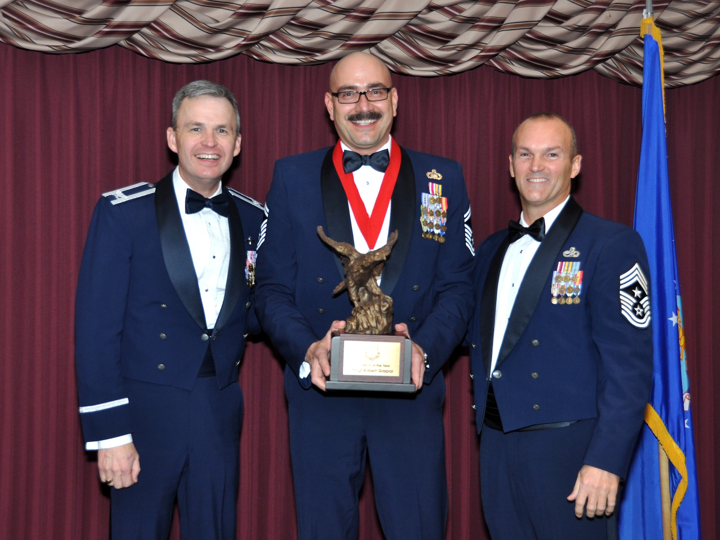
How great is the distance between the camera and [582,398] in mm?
2217

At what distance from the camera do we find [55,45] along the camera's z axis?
2.92 m

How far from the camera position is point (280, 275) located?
2.37 m

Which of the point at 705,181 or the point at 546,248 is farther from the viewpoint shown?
the point at 705,181

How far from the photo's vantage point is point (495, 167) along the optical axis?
359cm

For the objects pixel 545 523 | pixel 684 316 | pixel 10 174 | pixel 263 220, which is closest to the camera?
pixel 545 523

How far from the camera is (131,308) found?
8.04 ft

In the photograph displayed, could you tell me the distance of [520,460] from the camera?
2.23 metres

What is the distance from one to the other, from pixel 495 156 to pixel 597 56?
734 millimetres

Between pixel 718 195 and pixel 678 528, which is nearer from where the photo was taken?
pixel 678 528

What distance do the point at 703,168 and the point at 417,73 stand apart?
1840 mm

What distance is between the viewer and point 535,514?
86.1 inches

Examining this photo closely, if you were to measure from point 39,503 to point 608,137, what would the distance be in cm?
360

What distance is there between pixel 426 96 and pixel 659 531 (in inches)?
94.7

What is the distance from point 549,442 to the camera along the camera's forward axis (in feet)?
7.23

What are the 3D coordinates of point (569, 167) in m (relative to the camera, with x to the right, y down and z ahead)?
(0.81, -0.39, 2.45)

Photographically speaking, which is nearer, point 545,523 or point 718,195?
point 545,523

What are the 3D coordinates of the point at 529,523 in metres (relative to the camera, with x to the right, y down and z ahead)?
(0.59, 0.89, 2.23)

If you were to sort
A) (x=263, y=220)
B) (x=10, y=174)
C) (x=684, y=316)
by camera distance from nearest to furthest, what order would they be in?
1. (x=263, y=220)
2. (x=10, y=174)
3. (x=684, y=316)

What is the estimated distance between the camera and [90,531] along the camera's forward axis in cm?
317

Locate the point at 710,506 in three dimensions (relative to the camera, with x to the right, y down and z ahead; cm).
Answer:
(203, 137, 368)

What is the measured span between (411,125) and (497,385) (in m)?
1.73

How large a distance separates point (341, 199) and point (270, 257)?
0.34 meters
